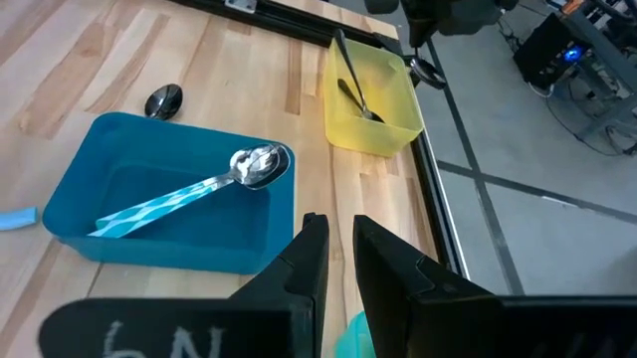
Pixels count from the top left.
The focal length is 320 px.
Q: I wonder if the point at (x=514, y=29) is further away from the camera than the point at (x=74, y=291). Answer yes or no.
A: Yes
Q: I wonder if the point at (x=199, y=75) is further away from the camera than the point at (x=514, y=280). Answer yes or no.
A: No
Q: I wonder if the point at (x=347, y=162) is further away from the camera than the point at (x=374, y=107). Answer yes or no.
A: No
